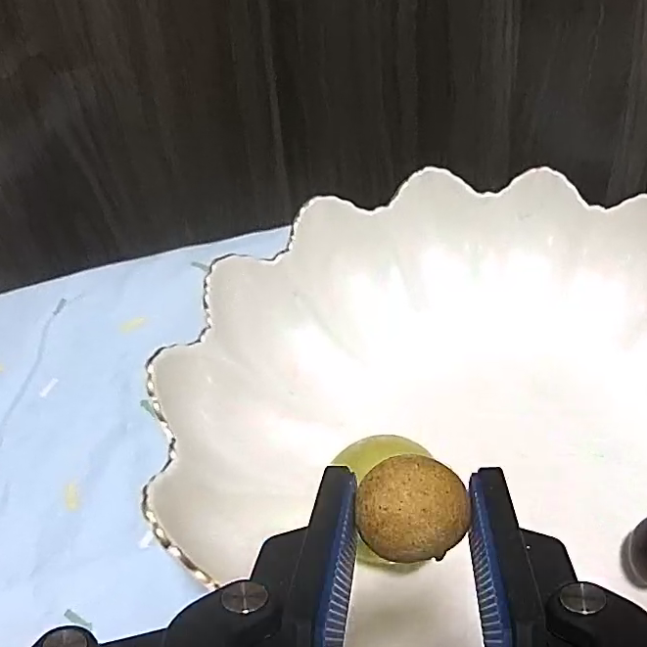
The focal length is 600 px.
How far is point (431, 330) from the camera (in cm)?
30.9
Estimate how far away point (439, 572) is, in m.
0.218
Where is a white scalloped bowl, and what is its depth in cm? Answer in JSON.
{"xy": [546, 336], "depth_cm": 30.7}
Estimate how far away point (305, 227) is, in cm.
28.4
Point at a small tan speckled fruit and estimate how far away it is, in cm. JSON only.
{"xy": [410, 504], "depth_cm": 10.6}
